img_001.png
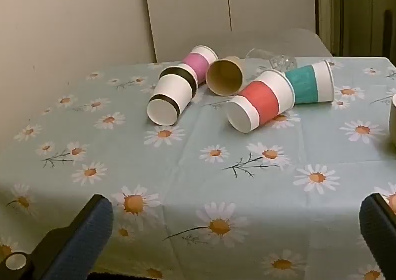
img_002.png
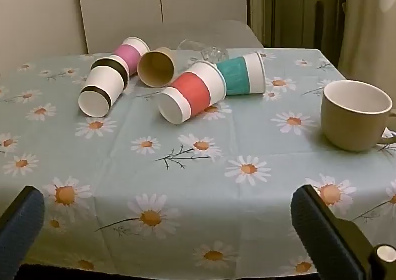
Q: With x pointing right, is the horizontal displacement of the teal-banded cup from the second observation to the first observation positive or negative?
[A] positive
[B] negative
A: [A] positive
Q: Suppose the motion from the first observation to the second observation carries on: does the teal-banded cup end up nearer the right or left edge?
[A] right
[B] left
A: [B] left
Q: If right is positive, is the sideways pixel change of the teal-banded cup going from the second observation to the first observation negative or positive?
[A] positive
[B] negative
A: [A] positive
